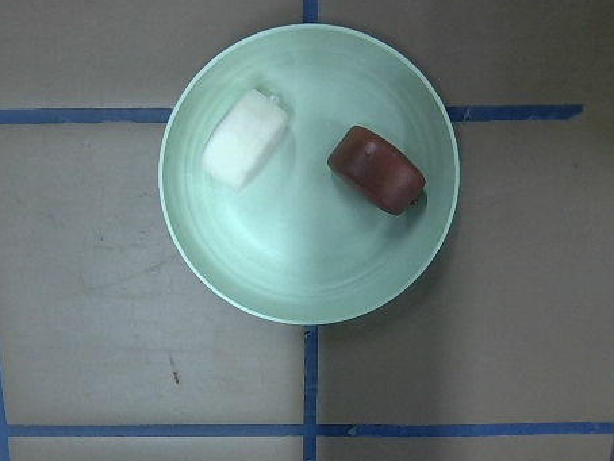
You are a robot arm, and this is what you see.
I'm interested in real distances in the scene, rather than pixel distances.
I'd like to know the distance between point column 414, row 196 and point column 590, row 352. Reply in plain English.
Best guess: 190 millimetres.
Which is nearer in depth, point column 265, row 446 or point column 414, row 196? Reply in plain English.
Going with point column 414, row 196.
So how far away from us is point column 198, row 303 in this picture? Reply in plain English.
Somewhere near 453 millimetres.
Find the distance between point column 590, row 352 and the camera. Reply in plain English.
470 millimetres from the camera.
